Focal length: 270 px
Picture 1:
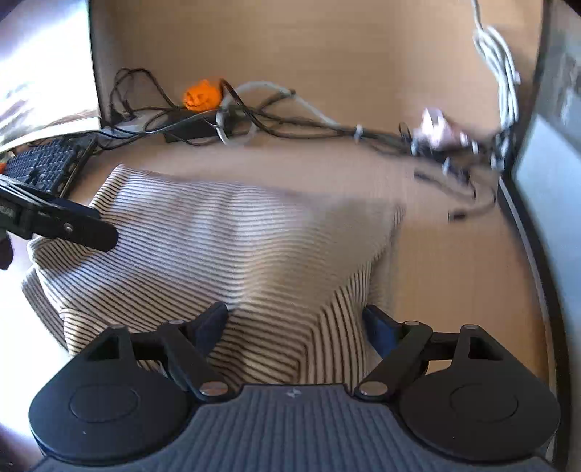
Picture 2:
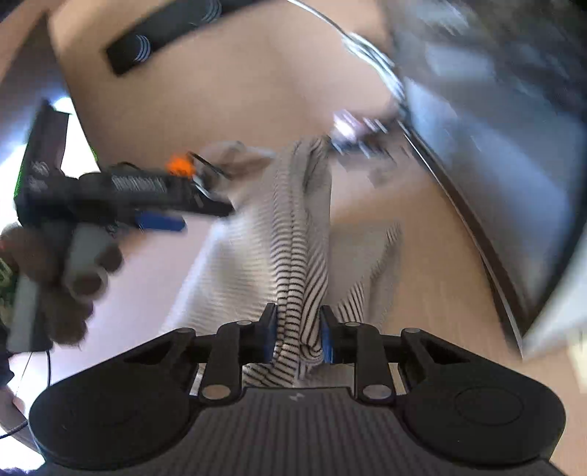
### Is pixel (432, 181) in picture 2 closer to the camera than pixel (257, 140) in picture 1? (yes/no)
yes

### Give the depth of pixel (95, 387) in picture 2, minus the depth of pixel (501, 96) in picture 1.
-17.9 centimetres

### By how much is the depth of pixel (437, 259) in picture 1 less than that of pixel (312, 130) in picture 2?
24.3 centimetres

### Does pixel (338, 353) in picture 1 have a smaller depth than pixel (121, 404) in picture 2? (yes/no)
no

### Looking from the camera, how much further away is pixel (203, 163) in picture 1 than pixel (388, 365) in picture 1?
about 28.0 centimetres

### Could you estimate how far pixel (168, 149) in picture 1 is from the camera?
about 38.8 centimetres

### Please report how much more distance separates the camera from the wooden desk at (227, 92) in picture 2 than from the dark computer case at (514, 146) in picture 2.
about 27.9 centimetres

